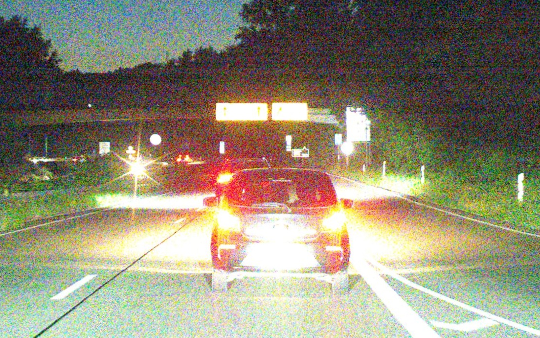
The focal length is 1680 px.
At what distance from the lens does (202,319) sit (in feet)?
53.8

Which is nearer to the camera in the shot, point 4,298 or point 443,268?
point 4,298

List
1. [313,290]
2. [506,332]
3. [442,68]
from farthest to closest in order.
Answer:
[442,68], [313,290], [506,332]

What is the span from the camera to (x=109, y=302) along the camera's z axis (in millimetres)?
18132

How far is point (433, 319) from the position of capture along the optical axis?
16803 mm

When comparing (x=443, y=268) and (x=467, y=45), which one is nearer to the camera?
(x=443, y=268)

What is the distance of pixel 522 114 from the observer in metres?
61.9

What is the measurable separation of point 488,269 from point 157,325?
30.7 feet

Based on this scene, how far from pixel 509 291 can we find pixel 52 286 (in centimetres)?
559

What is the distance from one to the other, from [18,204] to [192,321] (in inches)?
1040

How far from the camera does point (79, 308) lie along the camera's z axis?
1737 centimetres

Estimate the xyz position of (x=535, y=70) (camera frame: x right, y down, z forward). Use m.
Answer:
(8.32, -3.05, 52.62)

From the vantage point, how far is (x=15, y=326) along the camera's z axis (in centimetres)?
1538

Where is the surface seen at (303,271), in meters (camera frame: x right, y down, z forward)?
(0.37, 1.11, 18.19)

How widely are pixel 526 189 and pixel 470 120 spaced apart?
31.1 m

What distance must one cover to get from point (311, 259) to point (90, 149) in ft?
204

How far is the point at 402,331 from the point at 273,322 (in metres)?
1.37

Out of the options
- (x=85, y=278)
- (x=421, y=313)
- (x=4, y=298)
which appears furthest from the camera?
(x=85, y=278)

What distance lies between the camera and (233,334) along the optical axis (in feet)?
50.1

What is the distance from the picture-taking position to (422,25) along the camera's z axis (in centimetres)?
7697

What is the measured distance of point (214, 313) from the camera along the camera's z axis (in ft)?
55.9

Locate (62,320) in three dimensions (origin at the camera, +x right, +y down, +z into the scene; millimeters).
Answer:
(-1990, 1445, 16084)

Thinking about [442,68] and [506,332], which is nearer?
[506,332]
